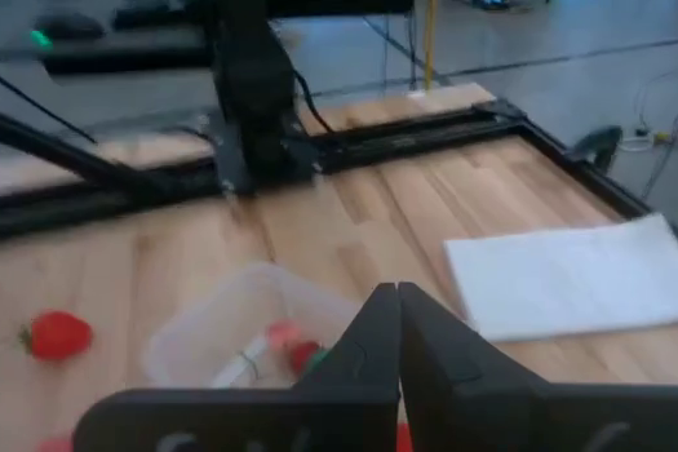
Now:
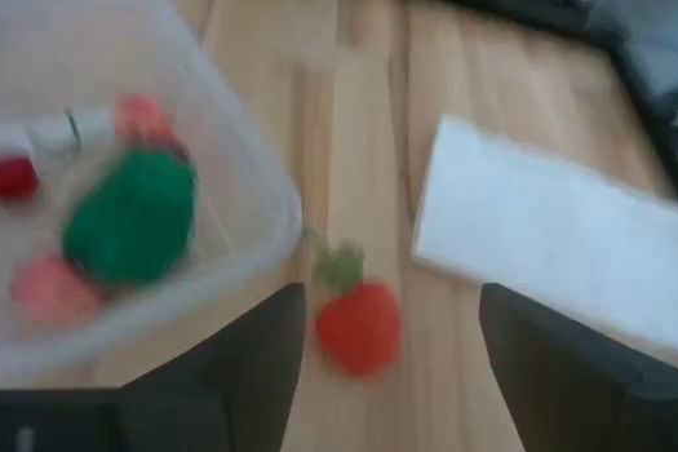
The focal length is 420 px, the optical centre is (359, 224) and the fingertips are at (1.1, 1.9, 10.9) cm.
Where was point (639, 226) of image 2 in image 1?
[605, 250]
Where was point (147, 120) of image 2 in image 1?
[287, 334]
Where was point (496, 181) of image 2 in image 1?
[503, 267]
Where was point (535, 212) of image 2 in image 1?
[537, 275]
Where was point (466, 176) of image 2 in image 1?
[483, 273]
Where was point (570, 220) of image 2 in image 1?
[560, 269]
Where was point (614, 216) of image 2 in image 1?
[585, 252]
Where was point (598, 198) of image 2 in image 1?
[569, 245]
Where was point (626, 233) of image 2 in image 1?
[599, 259]
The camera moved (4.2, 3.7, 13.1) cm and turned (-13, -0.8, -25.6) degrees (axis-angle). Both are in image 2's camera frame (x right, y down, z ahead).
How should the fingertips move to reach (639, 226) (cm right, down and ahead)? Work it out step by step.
Same point in image 1: (605, 250)
Lens distortion: small
Without the rotation = (605, 250) rotated by (13, 0.8, 25.6) degrees = (594, 262)
Disparity in x = 594 - 639 = -45 px
Pixels from centre = 594 - 359 = 235 px
Depth = (focal length * move right - pixels from centre * move ahead) / disparity = (420 * 4.2 - 235 * 13.1) / (-45) = (1764 - 3078.5) / (-45) = -1314.5 / (-45) = 29.2 cm
Right of the camera: about 19.7 cm
Down from the camera: about 0.2 cm
From the fingertips = (right, down, depth) - fingertips = (19.7, 0.2, 29.2) - (1.1, 1.9, 10.9) = (18.6, -1.7, 18.3) cm
If I closed now, would that point be between the fingertips? no
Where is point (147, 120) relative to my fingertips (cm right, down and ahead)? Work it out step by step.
Same point in image 1: (287, 334)
Lens distortion: small
Without the rotation = (287, 334) rotated by (13, 0.8, 25.6) degrees = (276, 200)
Disparity in x = 276 - 147 = 129 px
Pixels from centre = 276 - 359 = -83 px
Depth = (focal length * move right - pixels from centre * move ahead) / disparity = (420 * 4.2 - (-83) * 13.1) / 129 = (1764 - (-1087.3)) / 129 = 2851.3 / 129 = 22.1 cm
Right of the camera = (x - centre x) * depth / focal length = (147 - 359) * 22.1 / 420 = -11.2 cm
Down from the camera = (y - centre y) * depth / focal length = (120 - 224) * 22.1 / 420 = -5.5 cm
From the fingertips = (right, down, depth) - fingertips = (-11.2, -5.5, 22.1) - (1.1, 1.9, 10.9) = (-12.3, -7.4, 11.2) cm
If I closed now, would that point be between the fingertips? no
